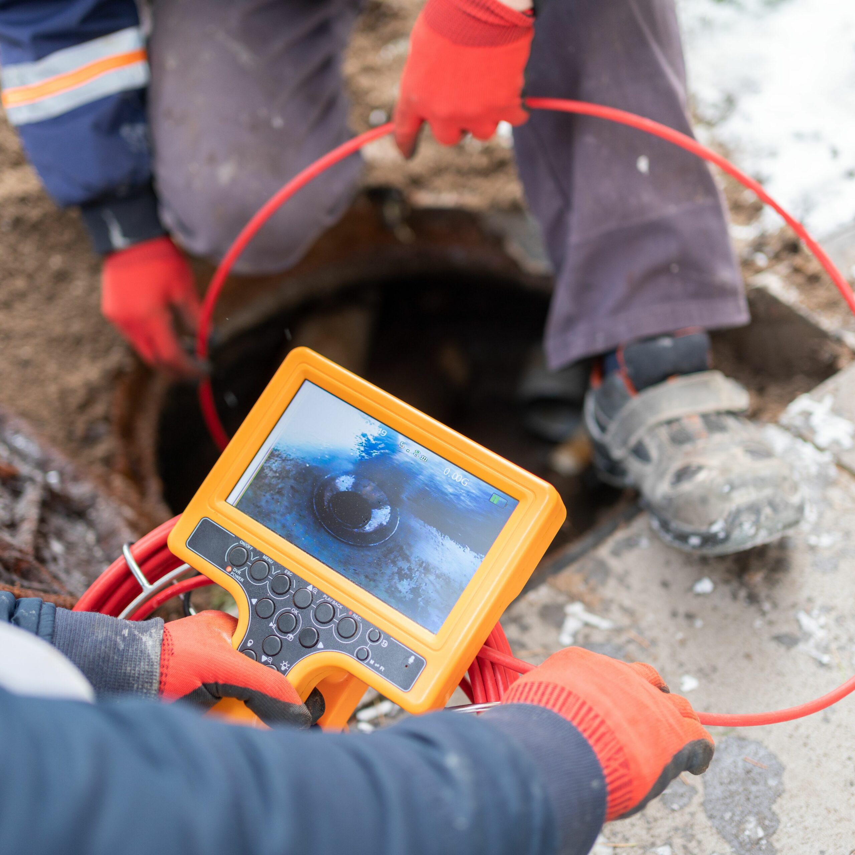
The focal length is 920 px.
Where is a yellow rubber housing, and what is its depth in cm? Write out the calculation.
Pixel: (391, 621)
Edge pixels: (237, 436), (490, 628)
Span in pixels = √((490 - 237)² + (628 - 436)²) = 318 px
True span ≈ 20.8 cm
Depth = focal length × true span / span in pixels = 920 × 20.8 / 318 = 60.2 cm
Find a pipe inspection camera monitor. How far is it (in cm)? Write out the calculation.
Pixel: (364, 539)
Edge pixels: (220, 457), (498, 617)
Span in pixels = √((498 - 220)² + (617 - 457)²) = 321 px
True span ≈ 21.3 cm
Depth = focal length × true span / span in pixels = 920 × 21.3 / 321 = 61.0 cm
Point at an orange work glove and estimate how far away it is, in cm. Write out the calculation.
Pixel: (620, 722)
Edge pixels: (543, 664), (698, 774)
Span in pixels = √((698 - 543)² + (774 - 664)²) = 190 px
True span ≈ 11.4 cm
Depth = focal length × true span / span in pixels = 920 × 11.4 / 190 = 55.2 cm
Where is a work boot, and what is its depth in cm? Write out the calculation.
Pixel: (689, 447)
Edge pixels: (612, 355), (768, 541)
Span in pixels = √((768 - 612)² + (541 - 355)²) = 243 px
True span ≈ 20.4 cm
Depth = focal length × true span / span in pixels = 920 × 20.4 / 243 = 77.2 cm
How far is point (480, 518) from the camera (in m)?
0.599
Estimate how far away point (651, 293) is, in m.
0.793
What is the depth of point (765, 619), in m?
0.743
